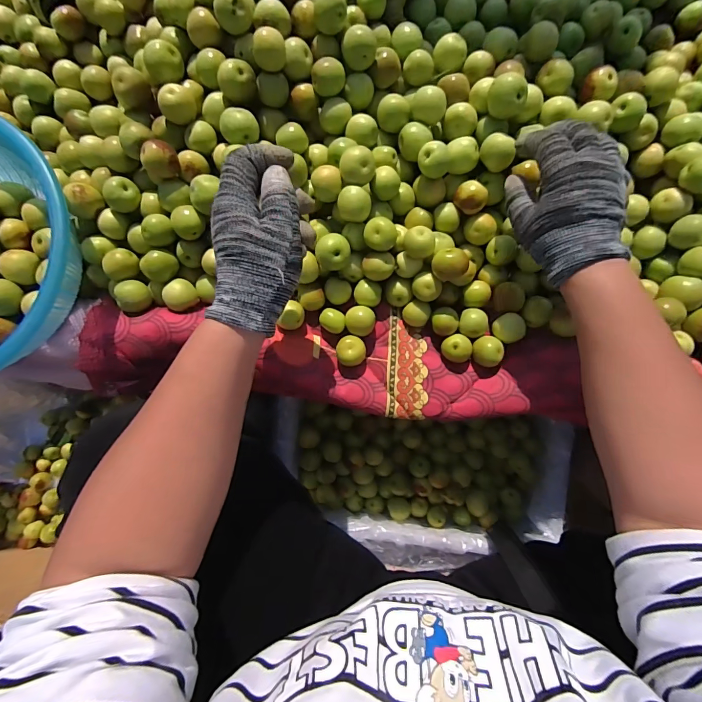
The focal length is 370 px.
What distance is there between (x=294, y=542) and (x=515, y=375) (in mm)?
288

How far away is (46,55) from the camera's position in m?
0.416

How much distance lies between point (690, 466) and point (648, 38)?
50.7 cm

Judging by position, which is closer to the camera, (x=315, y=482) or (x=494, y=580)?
(x=494, y=580)

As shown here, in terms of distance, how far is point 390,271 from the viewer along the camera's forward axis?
38.6 cm

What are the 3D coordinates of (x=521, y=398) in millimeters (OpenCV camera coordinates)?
(179, 50, 389)

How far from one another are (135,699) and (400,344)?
0.333 meters

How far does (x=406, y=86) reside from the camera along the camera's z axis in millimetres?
404

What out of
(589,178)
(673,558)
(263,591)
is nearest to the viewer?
(673,558)

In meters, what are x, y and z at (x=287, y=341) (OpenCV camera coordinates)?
(-0.069, -0.010, 0.401)

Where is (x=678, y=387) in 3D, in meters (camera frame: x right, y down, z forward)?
(0.226, 0.026, 0.256)

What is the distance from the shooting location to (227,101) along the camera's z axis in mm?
364

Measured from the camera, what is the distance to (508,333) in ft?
1.289

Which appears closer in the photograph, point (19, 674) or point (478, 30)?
point (19, 674)

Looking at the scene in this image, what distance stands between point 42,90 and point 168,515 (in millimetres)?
477

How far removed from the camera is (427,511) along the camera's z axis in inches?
23.20

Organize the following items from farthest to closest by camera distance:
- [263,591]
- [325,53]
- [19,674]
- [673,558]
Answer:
[325,53] → [263,591] → [673,558] → [19,674]

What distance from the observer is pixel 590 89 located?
1.238 feet

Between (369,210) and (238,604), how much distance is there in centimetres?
38.2

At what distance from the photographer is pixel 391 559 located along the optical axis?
557 millimetres

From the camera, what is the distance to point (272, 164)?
27.1 cm

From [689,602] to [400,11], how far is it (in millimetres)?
557

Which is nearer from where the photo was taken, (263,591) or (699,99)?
(263,591)
